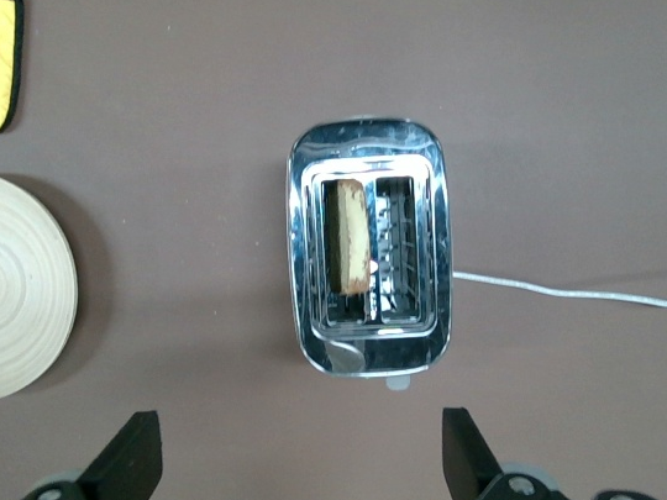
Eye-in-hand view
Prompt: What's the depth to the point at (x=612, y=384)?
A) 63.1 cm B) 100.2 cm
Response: A

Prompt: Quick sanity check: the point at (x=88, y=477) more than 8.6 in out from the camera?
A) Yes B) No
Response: B

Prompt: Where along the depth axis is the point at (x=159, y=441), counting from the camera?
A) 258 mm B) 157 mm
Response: B

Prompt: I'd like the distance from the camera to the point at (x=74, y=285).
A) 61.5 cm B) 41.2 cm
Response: A

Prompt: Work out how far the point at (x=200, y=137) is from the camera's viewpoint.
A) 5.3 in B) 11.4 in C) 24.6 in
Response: C

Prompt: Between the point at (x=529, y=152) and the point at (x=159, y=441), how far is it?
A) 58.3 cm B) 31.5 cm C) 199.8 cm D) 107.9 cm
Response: A

